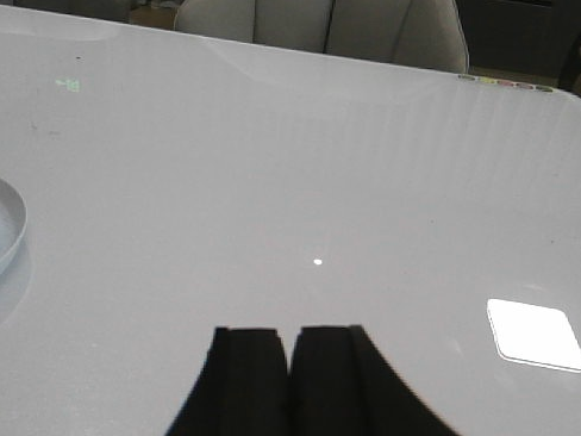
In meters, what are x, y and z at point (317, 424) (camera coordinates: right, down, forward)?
(0.004, 0.030, 0.085)

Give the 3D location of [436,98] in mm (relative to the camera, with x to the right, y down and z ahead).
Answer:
(190, -156, 768)

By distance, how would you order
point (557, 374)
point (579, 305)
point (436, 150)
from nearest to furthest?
point (557, 374) < point (579, 305) < point (436, 150)

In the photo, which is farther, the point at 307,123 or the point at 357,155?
the point at 307,123

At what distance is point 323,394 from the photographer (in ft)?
0.298

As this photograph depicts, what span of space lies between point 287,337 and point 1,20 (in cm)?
68.8

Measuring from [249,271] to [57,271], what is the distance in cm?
12.4

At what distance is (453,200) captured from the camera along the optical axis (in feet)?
1.734

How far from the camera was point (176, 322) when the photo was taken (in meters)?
0.350

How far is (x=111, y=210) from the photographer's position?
0.442m

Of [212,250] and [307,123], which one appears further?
[307,123]

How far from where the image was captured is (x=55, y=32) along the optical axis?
0.791 meters

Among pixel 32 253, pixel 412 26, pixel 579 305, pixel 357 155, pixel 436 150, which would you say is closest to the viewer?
pixel 32 253

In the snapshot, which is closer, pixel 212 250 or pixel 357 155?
pixel 212 250

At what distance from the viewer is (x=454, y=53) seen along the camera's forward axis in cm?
92.5

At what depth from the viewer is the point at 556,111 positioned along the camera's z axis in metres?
0.786

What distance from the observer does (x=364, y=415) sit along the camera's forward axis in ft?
0.280

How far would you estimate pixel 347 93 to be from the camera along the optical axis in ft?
2.426

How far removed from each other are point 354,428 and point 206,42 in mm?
821

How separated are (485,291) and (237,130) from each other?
29.8 cm

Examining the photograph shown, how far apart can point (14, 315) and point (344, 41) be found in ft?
2.600

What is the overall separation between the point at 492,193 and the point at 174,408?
372 mm

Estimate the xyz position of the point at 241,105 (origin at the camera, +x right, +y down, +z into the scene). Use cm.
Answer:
(-5.6, -12.6, 65.6)
